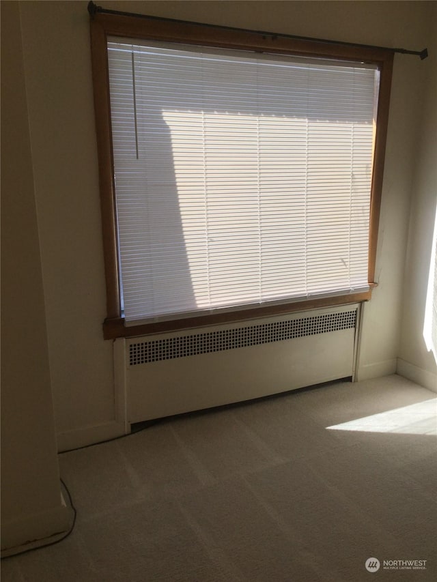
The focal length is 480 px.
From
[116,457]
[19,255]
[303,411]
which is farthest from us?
[303,411]

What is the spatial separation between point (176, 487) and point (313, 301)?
148cm

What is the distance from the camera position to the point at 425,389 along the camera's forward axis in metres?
3.40

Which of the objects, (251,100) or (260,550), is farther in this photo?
(251,100)

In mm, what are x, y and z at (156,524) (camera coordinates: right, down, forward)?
(-267, 996, 2068)

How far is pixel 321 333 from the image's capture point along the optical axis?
3279 mm

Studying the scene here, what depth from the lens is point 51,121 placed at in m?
2.31

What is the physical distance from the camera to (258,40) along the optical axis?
265 centimetres

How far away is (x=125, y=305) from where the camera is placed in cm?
262

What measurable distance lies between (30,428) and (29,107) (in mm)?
1447

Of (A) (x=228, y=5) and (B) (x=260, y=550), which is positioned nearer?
(B) (x=260, y=550)

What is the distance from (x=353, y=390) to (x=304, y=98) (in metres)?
1.95

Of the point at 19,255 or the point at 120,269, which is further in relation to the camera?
the point at 120,269

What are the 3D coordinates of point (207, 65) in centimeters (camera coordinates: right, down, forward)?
(-6, -120, 259)

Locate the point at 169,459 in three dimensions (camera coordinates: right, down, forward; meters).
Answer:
(-0.26, 0.88, 2.54)

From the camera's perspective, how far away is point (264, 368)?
10.3ft

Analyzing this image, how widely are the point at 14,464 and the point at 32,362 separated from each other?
1.35ft

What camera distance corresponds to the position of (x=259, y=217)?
2.89 metres

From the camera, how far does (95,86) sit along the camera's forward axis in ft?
7.68

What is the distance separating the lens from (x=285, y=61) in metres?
2.79

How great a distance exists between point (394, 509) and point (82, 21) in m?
2.65

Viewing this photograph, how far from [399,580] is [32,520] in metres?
1.43

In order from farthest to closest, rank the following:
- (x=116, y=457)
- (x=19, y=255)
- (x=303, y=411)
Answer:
(x=303, y=411) → (x=116, y=457) → (x=19, y=255)
